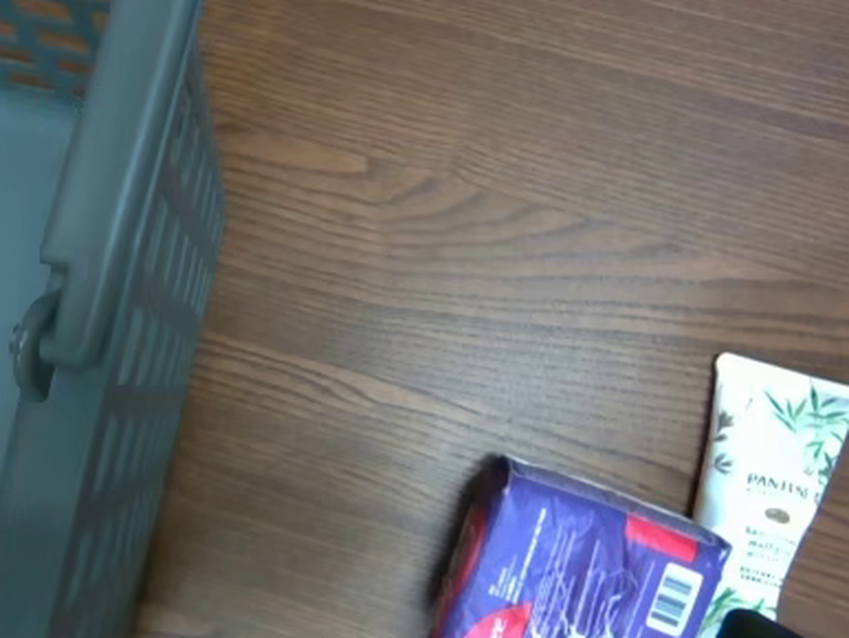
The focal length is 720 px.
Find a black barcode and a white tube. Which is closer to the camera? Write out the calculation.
Black barcode: pixel (680, 581), depth ≈ 34.9 cm
White tube: pixel (784, 412), depth ≈ 38.5 cm
Depths: 34.9 < 38.5
Closer: black barcode
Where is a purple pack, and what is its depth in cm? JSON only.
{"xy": [581, 579], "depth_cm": 34.8}
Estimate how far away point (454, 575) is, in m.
0.373
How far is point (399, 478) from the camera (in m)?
0.411
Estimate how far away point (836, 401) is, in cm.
38.8
